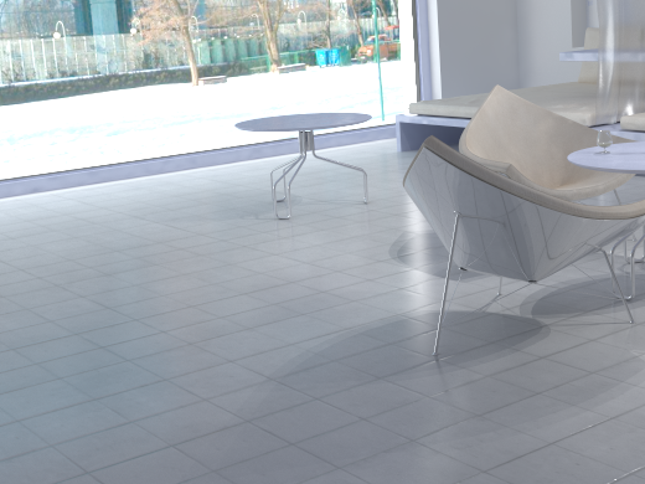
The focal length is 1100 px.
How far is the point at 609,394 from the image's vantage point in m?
3.33

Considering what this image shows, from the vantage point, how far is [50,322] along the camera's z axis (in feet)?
15.1

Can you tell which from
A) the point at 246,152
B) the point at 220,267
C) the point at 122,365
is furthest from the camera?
the point at 246,152

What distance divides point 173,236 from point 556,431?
3.46m

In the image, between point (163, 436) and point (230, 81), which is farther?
point (230, 81)

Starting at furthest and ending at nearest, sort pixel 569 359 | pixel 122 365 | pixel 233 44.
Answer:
pixel 233 44
pixel 122 365
pixel 569 359

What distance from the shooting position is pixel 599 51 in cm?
706

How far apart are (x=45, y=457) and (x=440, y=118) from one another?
5663 mm

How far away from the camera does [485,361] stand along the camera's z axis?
12.2ft

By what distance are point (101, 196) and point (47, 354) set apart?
3.61 m

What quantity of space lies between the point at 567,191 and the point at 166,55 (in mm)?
6039

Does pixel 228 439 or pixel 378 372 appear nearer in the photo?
pixel 228 439

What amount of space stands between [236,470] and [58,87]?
7.29 meters

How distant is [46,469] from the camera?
313 centimetres

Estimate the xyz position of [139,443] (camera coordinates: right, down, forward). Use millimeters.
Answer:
(-521, 575, 3259)

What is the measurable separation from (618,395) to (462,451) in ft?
1.98

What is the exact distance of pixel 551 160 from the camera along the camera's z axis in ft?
18.0

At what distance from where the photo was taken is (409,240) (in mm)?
5634

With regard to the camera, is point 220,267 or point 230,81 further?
point 230,81

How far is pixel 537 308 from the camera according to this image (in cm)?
427

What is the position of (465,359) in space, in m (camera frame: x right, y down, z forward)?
(0.49, 0.40, 3.75)

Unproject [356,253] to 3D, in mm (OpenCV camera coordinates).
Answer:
(169, 56, 5419)

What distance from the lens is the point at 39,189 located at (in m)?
8.06
